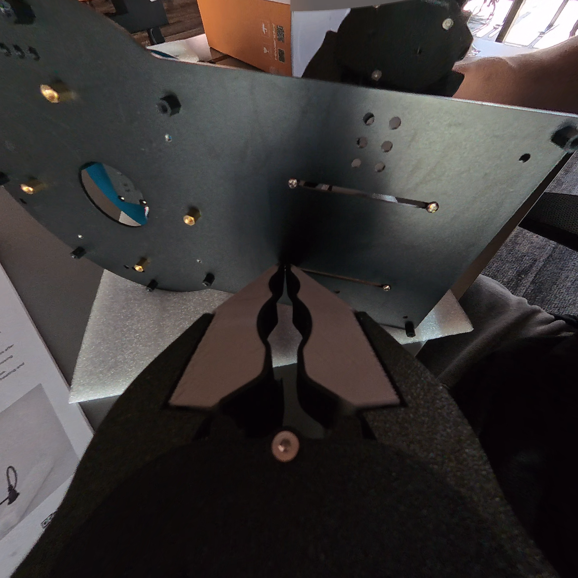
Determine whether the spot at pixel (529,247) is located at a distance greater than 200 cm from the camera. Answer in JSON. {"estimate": false}
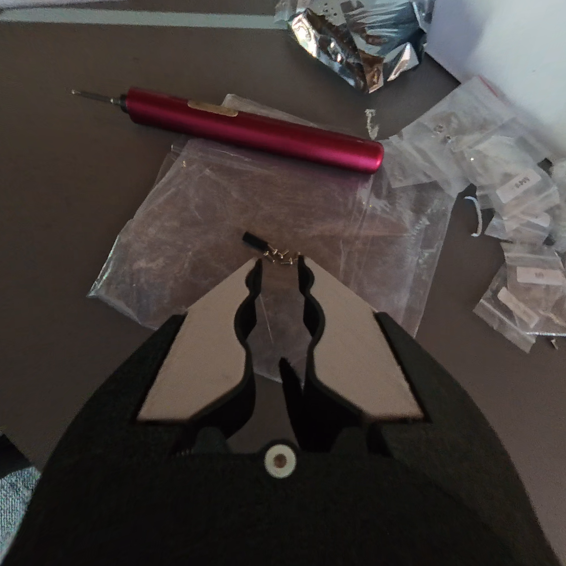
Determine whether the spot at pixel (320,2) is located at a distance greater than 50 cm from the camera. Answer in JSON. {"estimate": false}
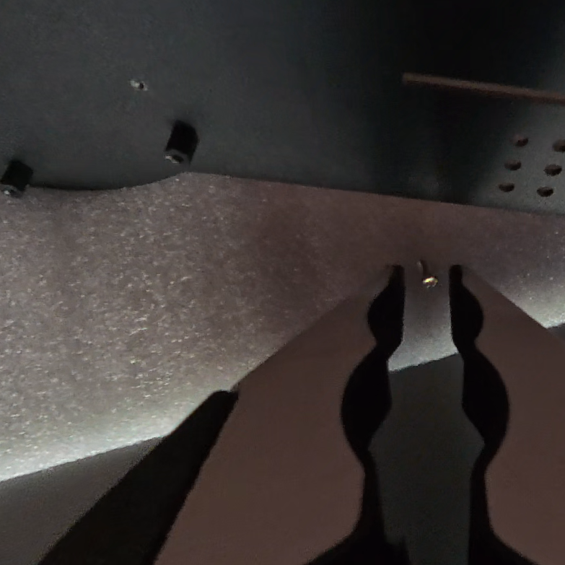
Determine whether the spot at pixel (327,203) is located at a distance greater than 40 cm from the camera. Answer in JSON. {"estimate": false}
